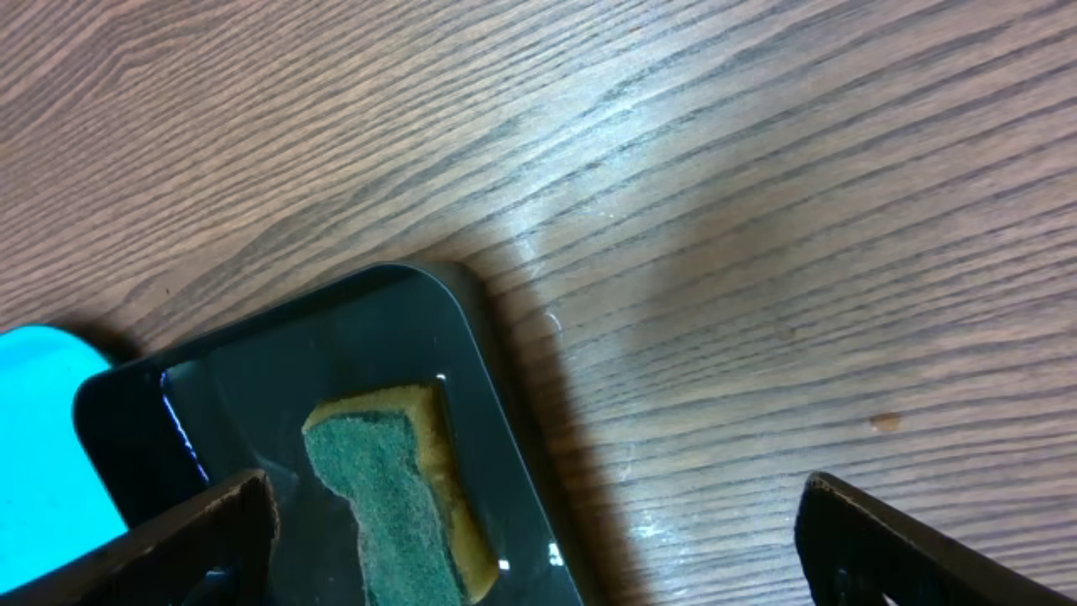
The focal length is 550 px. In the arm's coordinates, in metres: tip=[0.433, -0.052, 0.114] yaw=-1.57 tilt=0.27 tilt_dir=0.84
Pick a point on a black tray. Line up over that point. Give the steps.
Black tray: pixel (189, 414)
Where the gripper would land: (597, 316)
Gap right in the picture ≈ -0.192 m
Gap up in the picture ≈ -0.061 m
Picture right, in the arm's axes = (cos(yaw), sin(yaw)) = (cos(-1.57), sin(-1.57)) = (0.001, -1.000)
Picture up, in the arm's axes = (-sin(yaw), cos(yaw)) = (1.000, 0.001)
Move = gap right × picture right + gap up × picture up = -0.192 × (0.001, -1.000) + (-0.061) × (1.000, 0.001) = (-0.061, 0.192) m
New position = tip + move = (0.433, -0.052) + (-0.061, 0.192) = (0.372, 0.140) m
Distance to move = √((-0.061)² + 0.192²) = 0.201 m
Lined up to begin with (within 0.02 m)? 0.201 ≥ 0.02, so no
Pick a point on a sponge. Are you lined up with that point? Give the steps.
Sponge: pixel (376, 435)
Where the gripper would land: (597, 316)
Gap right in the picture ≈ -0.079 m
Gap up in the picture ≈ -0.044 m
Picture right, in the arm's axes = (cos(yaw), sin(yaw)) = (cos(-1.57), sin(-1.57)) = (0.001, -1.000)
Picture up, in the arm's axes = (-sin(yaw), cos(yaw)) = (1.000, 0.001)
Move = gap right × picture right + gap up × picture up = -0.079 × (0.001, -1.000) + (-0.044) × (1.000, 0.001) = (-0.044, 0.079) m
New position = tip + move = (0.433, -0.052) + (-0.044, 0.079) = (0.389, 0.027) m
Distance to move = √((-0.044)² + 0.079²) = 0.090 m
Lined up (within 0.02 m)? 0.090 ≥ 0.02, so no
